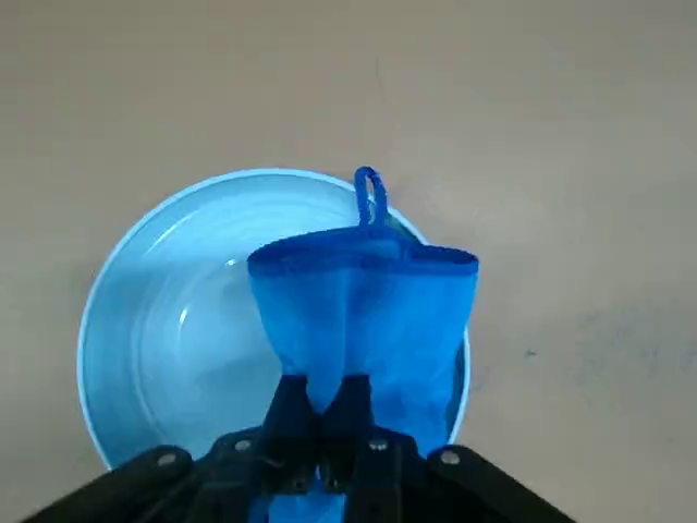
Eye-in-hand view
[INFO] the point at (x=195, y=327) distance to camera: 232 millimeters
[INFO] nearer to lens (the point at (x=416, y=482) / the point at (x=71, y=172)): The point at (x=416, y=482)
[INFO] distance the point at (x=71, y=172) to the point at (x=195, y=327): 113 millimeters
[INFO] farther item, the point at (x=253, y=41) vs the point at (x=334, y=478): The point at (x=253, y=41)
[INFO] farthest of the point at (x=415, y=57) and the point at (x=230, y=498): The point at (x=415, y=57)
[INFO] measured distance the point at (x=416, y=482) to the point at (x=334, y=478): 27 millimeters
